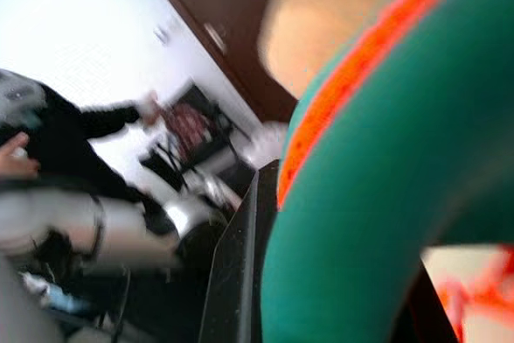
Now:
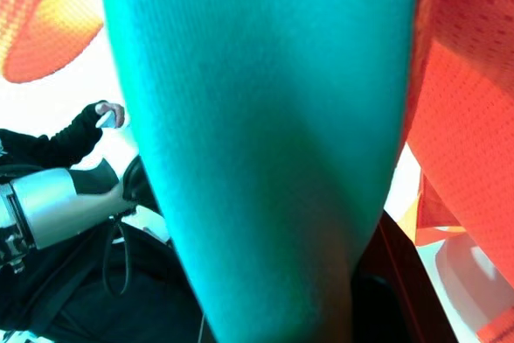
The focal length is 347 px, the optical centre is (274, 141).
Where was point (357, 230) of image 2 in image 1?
on the gripper
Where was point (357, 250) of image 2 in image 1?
on the gripper
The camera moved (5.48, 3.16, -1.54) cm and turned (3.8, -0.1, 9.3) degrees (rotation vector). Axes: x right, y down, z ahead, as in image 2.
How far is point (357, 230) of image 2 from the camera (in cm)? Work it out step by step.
Same point in image 1: it moves with the camera, so can't triangulate
Estimated depth ≈ 6.1 cm
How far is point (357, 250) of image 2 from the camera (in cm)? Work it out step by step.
Same point in image 1: it moves with the camera, so can't triangulate
Estimated depth ≈ 6.2 cm
